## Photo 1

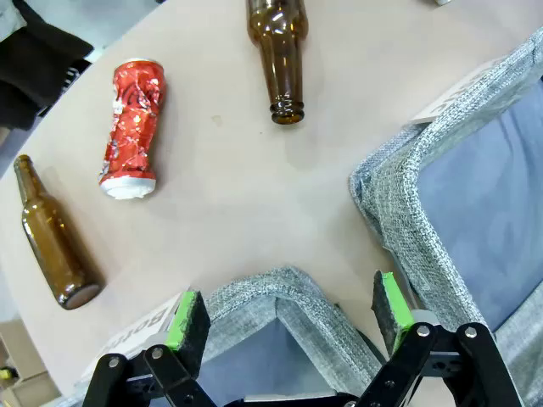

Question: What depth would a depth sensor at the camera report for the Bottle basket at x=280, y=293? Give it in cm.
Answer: 17.6

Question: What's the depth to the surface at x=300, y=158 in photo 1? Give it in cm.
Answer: 25.4

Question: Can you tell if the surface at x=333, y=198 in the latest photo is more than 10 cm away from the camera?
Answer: Yes.

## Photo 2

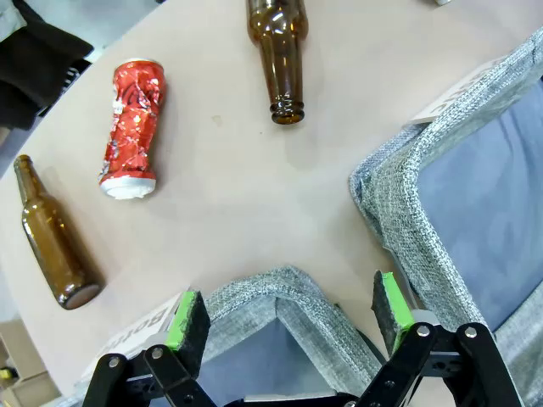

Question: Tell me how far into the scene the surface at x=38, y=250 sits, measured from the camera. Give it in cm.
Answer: 23.8

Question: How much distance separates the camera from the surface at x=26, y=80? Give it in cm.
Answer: 57.0

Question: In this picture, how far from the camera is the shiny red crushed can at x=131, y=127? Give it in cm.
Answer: 24.0

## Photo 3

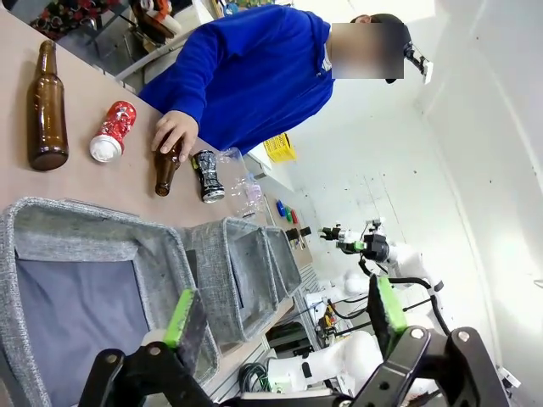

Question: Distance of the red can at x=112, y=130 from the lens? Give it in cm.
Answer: 41.0

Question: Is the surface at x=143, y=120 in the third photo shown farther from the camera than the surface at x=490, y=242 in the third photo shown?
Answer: No.

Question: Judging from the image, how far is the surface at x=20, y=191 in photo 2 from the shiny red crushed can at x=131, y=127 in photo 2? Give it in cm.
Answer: 16.8

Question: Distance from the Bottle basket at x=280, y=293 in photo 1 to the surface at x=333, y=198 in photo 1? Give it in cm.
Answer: 10.3

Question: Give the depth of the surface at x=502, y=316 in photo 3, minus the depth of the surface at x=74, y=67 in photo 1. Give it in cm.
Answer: 197.9

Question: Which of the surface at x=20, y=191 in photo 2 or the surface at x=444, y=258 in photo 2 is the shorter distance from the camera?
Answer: surface at x=444, y=258 in photo 2

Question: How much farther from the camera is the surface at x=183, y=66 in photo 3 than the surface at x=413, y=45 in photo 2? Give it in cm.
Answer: 40.4

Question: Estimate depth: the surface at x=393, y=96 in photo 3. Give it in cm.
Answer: 316.7

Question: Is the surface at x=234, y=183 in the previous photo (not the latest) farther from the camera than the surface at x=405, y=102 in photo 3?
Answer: No.

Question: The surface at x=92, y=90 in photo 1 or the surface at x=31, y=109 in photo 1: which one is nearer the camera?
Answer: surface at x=92, y=90 in photo 1

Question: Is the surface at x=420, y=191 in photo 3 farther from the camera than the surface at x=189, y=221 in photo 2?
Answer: Yes.

